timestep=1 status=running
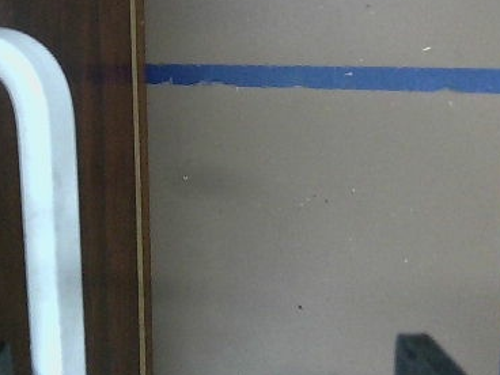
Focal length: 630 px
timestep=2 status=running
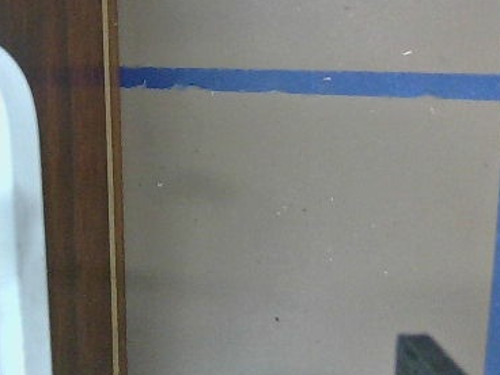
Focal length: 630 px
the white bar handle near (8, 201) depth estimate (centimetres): 12
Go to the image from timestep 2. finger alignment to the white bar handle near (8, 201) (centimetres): left 4; up 5
